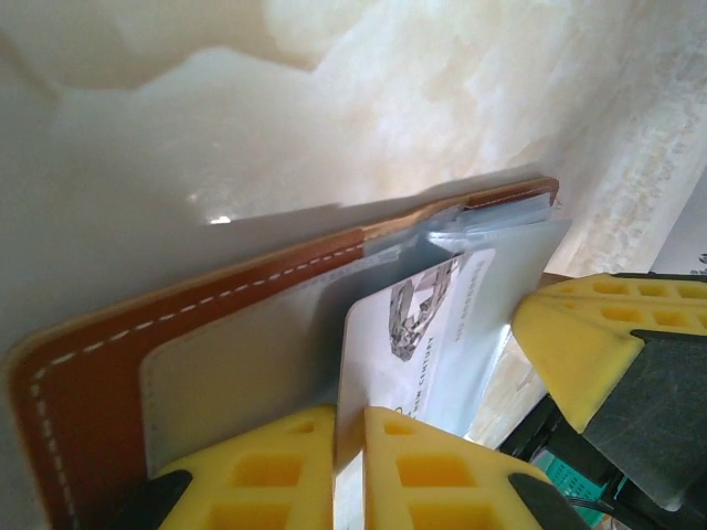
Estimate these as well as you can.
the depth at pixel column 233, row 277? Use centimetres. About 6.8 cm
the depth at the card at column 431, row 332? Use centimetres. About 10.8 cm
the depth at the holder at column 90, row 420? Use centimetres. About 5.8 cm
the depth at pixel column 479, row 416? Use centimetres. About 24.5 cm
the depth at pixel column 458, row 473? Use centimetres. About 6.9 cm
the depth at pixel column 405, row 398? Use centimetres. About 11.2 cm
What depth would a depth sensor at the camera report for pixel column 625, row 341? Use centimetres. About 11.5 cm
